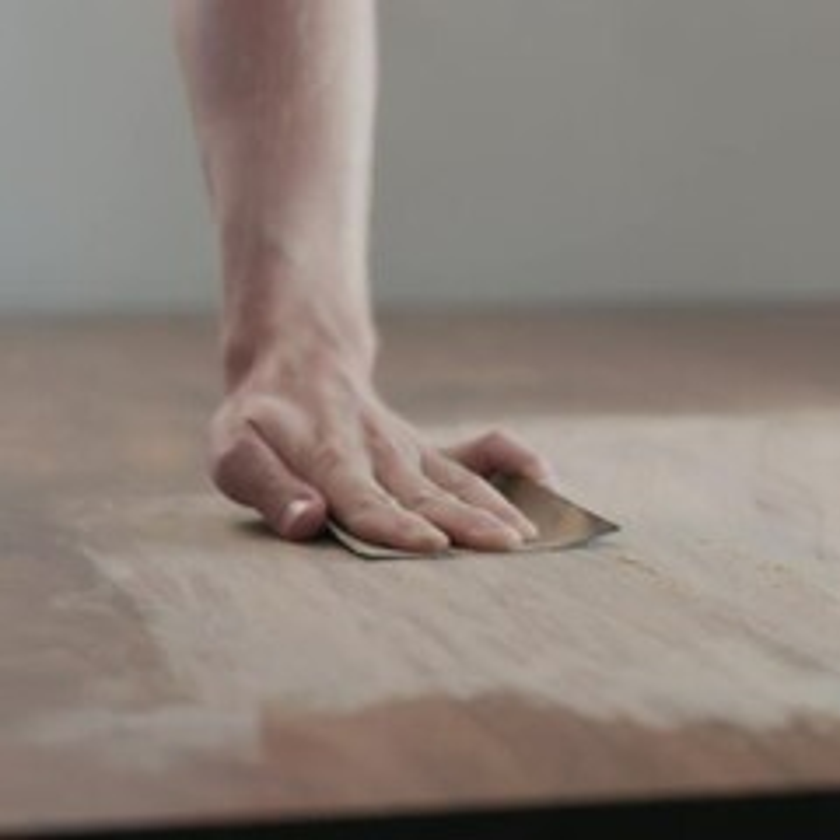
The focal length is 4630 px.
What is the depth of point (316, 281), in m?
2.030
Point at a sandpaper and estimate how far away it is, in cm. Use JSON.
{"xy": [530, 505], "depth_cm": 195.1}
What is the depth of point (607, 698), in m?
1.590
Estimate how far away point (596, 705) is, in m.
1.580
